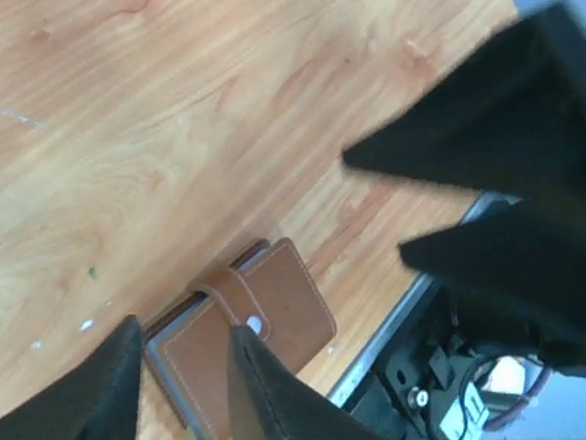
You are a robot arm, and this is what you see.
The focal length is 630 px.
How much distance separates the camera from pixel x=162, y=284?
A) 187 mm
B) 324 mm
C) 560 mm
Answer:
B
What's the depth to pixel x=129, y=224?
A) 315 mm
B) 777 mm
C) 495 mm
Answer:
A
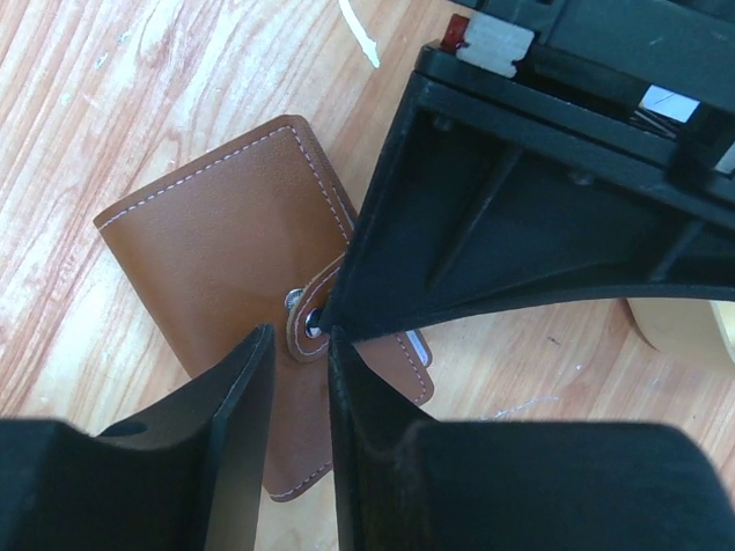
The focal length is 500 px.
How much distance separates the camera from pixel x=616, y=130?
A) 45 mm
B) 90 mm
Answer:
B
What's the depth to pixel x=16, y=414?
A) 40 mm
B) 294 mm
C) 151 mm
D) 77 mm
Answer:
C
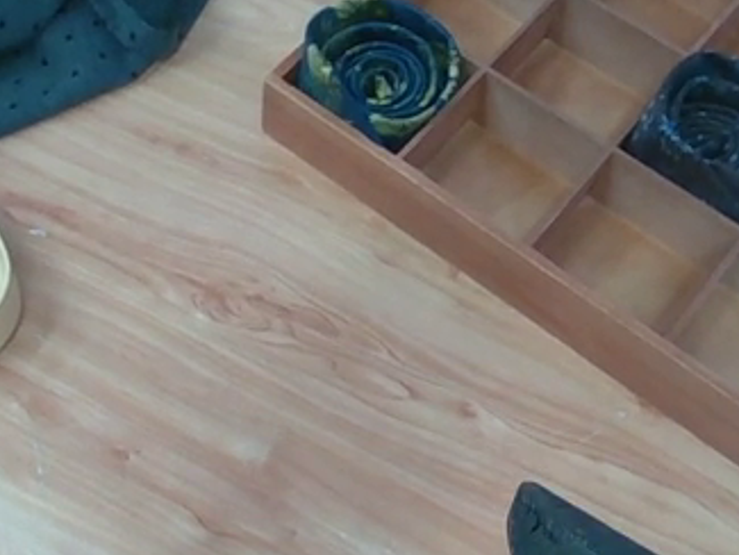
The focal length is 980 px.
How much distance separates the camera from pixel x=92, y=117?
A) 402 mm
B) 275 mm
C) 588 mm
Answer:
C
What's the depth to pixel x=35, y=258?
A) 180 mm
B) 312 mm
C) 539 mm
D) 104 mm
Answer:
C
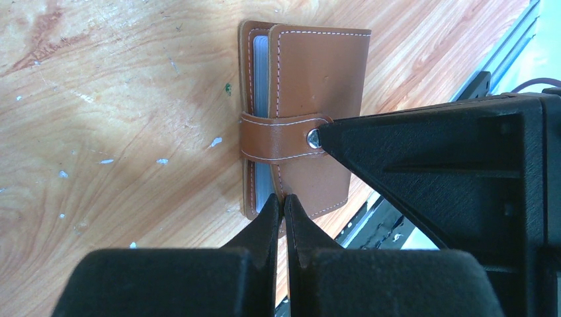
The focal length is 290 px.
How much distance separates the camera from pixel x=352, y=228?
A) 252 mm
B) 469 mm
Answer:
A
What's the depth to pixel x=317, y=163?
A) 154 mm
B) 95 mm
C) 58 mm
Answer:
A
